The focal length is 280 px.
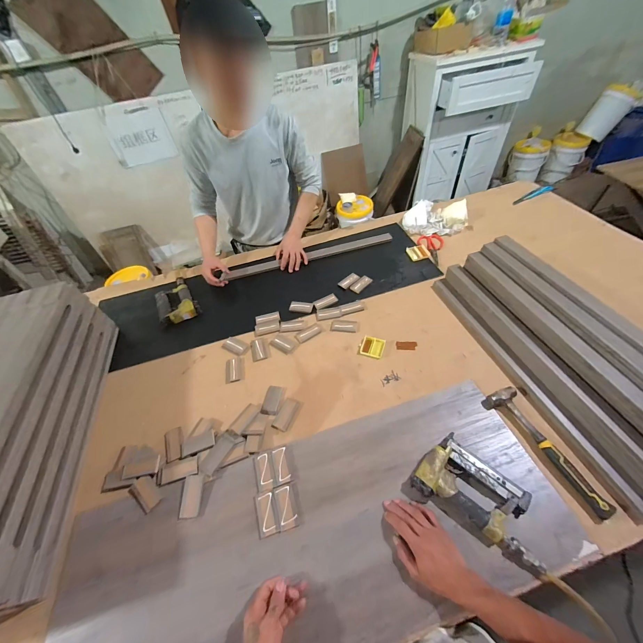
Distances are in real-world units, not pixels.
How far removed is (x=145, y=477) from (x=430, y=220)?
4.432 feet

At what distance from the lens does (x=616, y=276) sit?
106.5 centimetres

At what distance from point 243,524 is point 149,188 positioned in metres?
2.679

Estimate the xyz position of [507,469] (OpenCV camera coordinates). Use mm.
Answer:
(408, 326, 611)

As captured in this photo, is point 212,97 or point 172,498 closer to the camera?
point 172,498

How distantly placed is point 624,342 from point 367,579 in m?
0.747

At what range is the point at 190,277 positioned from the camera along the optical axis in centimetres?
114.1

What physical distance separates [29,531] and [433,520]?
796 millimetres

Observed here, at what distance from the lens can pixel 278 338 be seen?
90.7 cm

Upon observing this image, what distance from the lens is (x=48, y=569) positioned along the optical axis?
0.568 meters

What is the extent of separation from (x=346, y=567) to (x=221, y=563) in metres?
0.250

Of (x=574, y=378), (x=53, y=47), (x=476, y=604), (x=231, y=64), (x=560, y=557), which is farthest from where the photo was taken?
(x=53, y=47)

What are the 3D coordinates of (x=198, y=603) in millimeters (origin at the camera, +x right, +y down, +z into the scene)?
(-233, 535, 528)

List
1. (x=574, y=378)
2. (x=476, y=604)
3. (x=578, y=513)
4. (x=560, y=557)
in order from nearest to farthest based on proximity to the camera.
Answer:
(x=476, y=604), (x=560, y=557), (x=578, y=513), (x=574, y=378)

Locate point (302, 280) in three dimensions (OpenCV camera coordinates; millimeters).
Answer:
(-75, -161, 1103)

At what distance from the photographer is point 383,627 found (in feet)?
1.568

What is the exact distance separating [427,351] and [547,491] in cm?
39.7

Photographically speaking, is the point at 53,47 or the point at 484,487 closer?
the point at 484,487

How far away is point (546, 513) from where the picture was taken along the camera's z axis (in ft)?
1.833

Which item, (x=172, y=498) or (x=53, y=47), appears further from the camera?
(x=53, y=47)

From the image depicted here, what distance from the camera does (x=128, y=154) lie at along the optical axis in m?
2.131

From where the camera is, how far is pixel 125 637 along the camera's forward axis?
1.670 feet

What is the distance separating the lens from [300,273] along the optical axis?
44.37 inches
